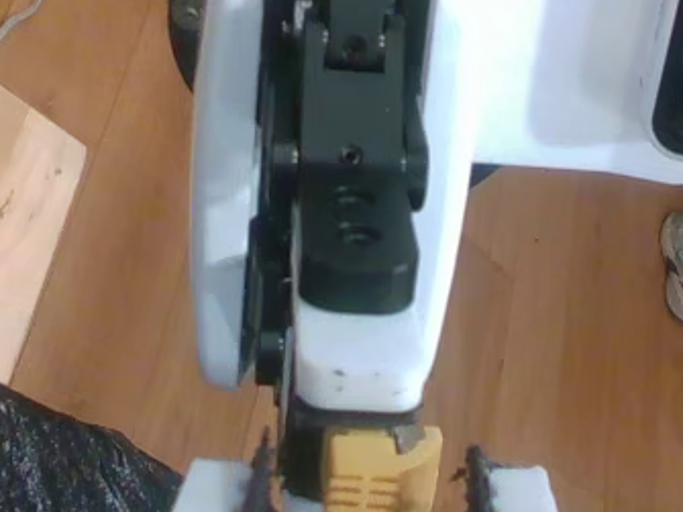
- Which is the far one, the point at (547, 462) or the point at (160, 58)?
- the point at (547, 462)
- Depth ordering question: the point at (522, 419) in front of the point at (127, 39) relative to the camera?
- no
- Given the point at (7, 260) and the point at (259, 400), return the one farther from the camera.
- the point at (259, 400)
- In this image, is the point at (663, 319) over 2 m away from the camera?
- yes
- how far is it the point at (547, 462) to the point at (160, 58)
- 1.15 m
